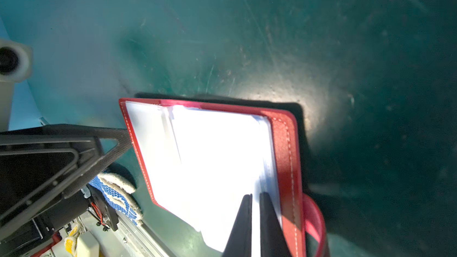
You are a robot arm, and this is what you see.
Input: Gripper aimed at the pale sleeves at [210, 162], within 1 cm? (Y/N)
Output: N
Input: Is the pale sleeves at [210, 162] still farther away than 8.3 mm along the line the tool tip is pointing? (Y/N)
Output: Y
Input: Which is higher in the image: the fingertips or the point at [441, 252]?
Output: the fingertips
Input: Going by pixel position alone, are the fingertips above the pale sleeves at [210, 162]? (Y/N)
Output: N
